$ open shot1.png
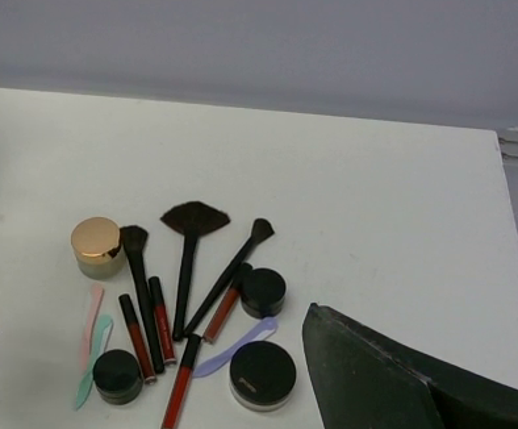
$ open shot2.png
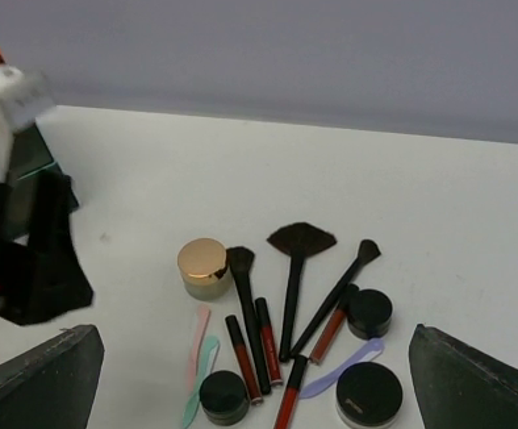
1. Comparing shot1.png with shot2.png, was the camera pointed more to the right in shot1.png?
yes
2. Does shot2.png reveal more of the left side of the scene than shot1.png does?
yes
